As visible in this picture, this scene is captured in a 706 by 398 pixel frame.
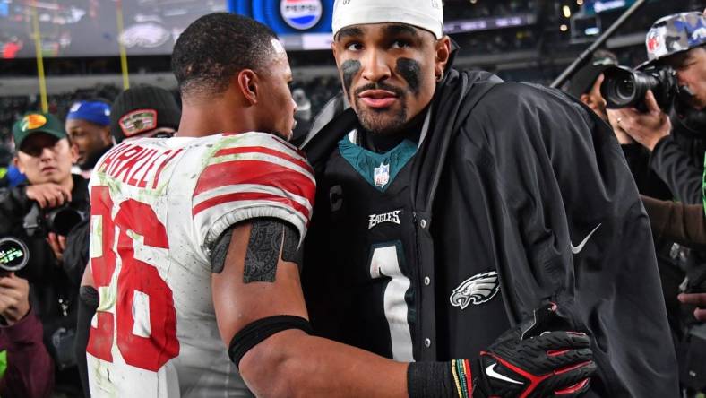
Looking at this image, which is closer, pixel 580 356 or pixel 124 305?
pixel 580 356

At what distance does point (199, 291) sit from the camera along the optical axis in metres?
1.56

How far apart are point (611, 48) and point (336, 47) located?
2198 centimetres

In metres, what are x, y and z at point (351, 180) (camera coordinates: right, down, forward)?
(0.00, -0.04, 1.75)

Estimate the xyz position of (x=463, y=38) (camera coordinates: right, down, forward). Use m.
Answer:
(3.95, -5.70, 26.78)

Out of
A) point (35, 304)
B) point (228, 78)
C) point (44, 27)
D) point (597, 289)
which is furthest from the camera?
point (44, 27)

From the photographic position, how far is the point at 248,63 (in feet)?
5.96

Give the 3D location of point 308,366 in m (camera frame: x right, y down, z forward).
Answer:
(-0.08, 0.29, 1.30)

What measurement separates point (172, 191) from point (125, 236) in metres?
0.20

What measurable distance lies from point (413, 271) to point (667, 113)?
1.70 meters

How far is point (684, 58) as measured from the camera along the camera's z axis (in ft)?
8.55

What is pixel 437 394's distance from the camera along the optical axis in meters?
1.27

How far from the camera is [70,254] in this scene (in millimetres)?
2955

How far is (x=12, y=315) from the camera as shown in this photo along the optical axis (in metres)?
2.96

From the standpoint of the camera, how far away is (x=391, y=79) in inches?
64.4

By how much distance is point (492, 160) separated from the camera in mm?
1469

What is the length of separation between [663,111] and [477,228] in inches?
59.9

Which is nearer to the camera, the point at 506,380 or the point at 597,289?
the point at 506,380

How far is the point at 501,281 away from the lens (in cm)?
143

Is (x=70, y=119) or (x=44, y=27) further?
(x=44, y=27)

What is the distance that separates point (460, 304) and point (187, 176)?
615mm

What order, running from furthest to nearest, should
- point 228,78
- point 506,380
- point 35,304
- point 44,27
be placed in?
point 44,27 > point 35,304 > point 228,78 > point 506,380

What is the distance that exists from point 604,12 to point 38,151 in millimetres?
21529
